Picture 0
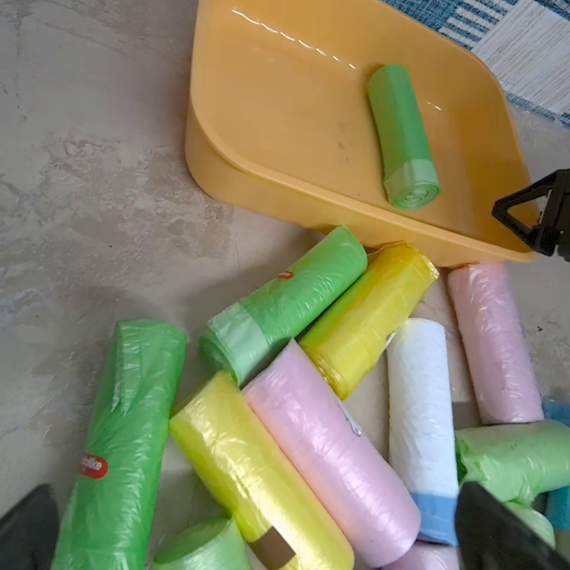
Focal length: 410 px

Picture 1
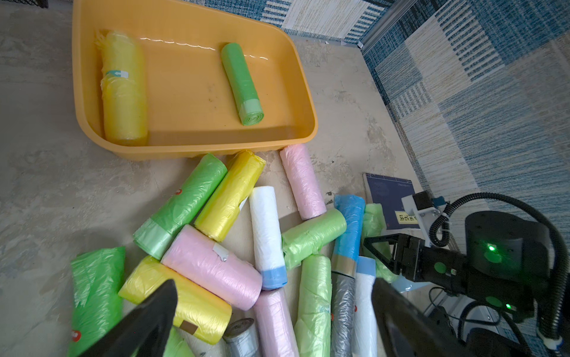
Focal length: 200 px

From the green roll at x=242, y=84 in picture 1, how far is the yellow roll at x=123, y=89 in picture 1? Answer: Around 18 centimetres.
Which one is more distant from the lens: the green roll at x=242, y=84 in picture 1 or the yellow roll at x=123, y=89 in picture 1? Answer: Farther: the green roll
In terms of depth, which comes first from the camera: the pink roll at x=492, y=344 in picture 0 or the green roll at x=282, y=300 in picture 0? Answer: I'd say the green roll.
